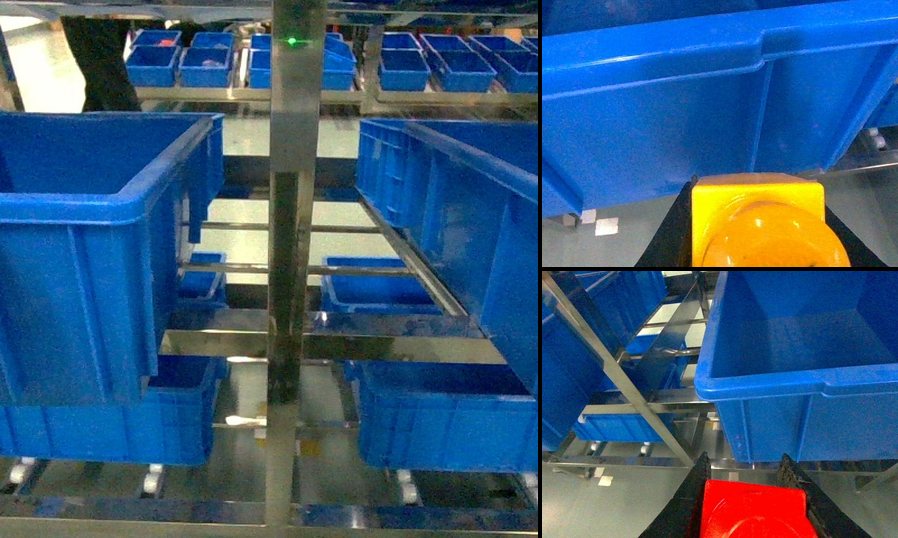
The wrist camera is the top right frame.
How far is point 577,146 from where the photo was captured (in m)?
0.178

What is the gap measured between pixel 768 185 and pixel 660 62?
70mm

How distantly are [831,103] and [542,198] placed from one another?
0.206m

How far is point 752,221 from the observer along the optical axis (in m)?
0.066

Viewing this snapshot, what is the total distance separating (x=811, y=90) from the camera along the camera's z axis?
17.8 cm

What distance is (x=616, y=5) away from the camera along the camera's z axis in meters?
0.461

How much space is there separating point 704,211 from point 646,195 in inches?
7.36

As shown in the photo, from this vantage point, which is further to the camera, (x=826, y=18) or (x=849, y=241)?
(x=826, y=18)

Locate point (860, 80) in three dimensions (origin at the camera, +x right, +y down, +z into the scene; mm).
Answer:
(82, -31, 182)

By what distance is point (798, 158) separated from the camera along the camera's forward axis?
254 mm

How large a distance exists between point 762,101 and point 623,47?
3.04 inches

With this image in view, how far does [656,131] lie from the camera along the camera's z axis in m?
0.178

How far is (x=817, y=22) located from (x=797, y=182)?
8.5cm

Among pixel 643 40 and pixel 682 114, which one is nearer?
pixel 643 40

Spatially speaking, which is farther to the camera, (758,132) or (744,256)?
(758,132)

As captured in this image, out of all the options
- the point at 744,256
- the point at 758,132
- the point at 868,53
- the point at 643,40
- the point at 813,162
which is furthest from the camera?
the point at 813,162

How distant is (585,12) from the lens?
17.73 inches

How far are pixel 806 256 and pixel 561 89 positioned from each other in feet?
0.355

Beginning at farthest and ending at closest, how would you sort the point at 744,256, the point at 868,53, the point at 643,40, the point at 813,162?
the point at 813,162 → the point at 868,53 → the point at 643,40 → the point at 744,256

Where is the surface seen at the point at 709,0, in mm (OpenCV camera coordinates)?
(-17, -202, 464)

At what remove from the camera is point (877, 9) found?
0.139 m

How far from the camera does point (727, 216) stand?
0.235 ft

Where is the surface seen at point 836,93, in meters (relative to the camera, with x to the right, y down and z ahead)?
(0.070, -0.024, 0.188)
